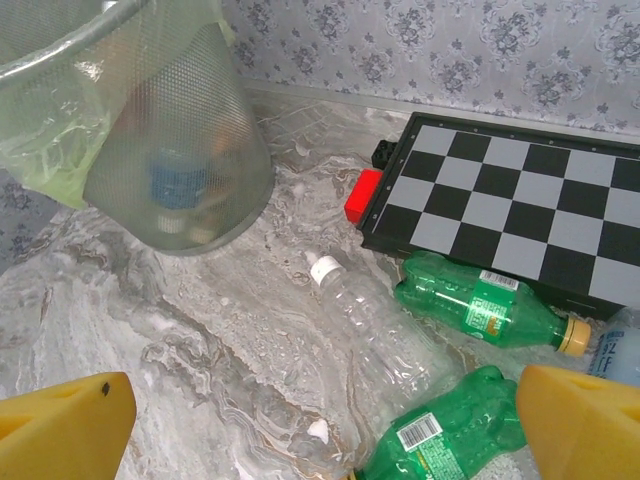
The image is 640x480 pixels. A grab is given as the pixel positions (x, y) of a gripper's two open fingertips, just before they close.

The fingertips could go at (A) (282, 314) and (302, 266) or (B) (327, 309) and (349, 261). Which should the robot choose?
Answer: B

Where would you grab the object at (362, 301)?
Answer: [[328, 309], [343, 257]]

